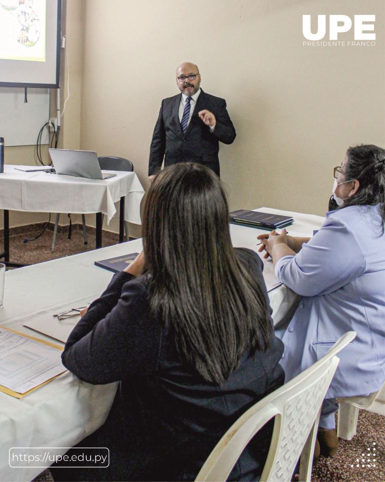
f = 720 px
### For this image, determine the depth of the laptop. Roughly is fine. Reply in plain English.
Measured from the camera, the laptop is 452 cm away.

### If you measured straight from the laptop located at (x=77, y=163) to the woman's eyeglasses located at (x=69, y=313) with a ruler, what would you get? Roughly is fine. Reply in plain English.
The distance from the laptop located at (x=77, y=163) to the woman's eyeglasses located at (x=69, y=313) is 189 cm.

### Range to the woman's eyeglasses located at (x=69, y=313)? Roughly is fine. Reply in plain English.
The distance from the camera to the woman's eyeglasses located at (x=69, y=313) is 281 cm.

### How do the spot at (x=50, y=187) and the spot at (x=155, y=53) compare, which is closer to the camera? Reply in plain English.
Comparing the spot at (x=50, y=187) and the spot at (x=155, y=53), the smaller distance from the camera belongs to the spot at (x=50, y=187).

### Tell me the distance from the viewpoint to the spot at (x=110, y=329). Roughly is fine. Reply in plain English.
The spot at (x=110, y=329) lies at roughly 249 cm from the camera.

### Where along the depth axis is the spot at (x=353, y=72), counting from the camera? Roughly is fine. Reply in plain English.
Along the camera's viewing axis, the spot at (x=353, y=72) is 456 cm out.

